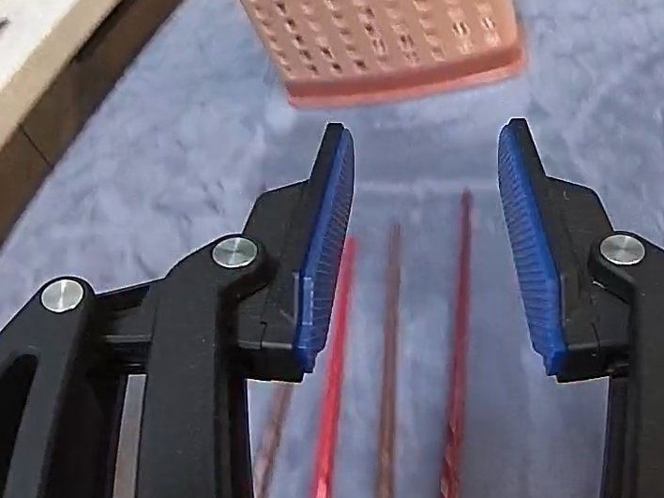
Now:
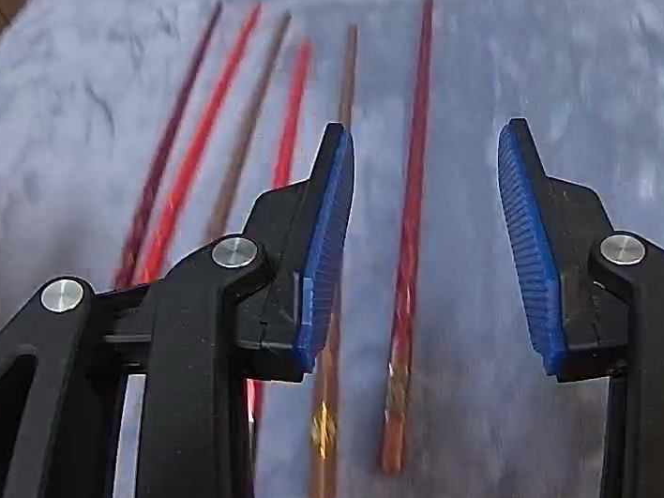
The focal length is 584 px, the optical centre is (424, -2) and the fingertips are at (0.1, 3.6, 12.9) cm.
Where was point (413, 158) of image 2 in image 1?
[456, 358]
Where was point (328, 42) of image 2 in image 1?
[372, 238]
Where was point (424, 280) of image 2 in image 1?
[467, 468]
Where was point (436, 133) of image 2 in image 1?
[477, 335]
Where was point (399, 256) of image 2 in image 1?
[444, 446]
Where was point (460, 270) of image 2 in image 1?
[499, 459]
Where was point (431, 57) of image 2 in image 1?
[472, 259]
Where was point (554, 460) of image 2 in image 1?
out of view
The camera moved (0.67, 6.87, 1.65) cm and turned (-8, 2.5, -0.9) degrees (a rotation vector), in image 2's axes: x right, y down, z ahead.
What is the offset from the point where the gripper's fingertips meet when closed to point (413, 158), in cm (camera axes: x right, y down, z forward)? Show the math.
Same point in image 1: (456, 358)
Lens distortion: too large to triangulate
Depth by eye ≈ 24.8 cm
Right of the camera ≈ -0.5 cm
Down from the camera ≈ 7.0 cm
Offset = (right, down, depth) - fingertips = (-0.5, 7.0, 24.8) - (0.1, 3.6, 12.9) = (-0.6, 3.4, 11.9) cm
Between the fingers? no
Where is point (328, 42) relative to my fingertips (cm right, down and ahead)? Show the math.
Same point in image 1: (372, 238)
Lens distortion: too large to triangulate
Depth by eye ≈ 31.5 cm
Right of the camera = (x - centre x) · depth / focal length = (328 - 424) · 31.5 / 584 = -5.2 cm
Down from the camera = (y - centre y) · depth / focal length = (42 - (-2)) · 31.5 / 584 = 2.4 cm
Offset = (right, down, depth) - fingertips = (-5.2, 2.4, 31.5) - (0.1, 3.6, 12.9) = (-5.3, -1.2, 18.6) cm
Between the fingers? no
